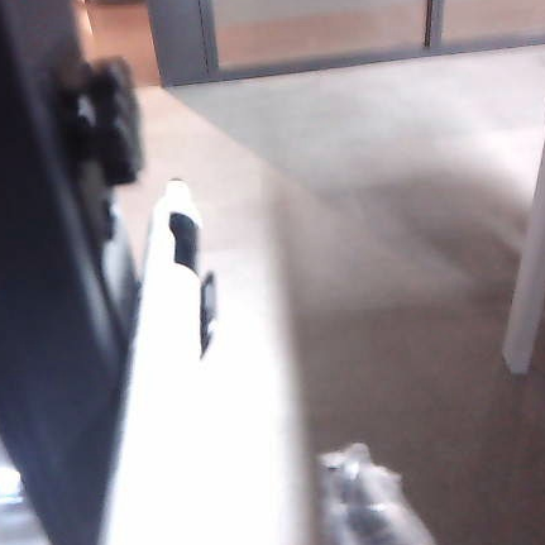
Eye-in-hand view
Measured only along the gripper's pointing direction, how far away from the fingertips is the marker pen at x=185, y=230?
8.2 centimeters forward.
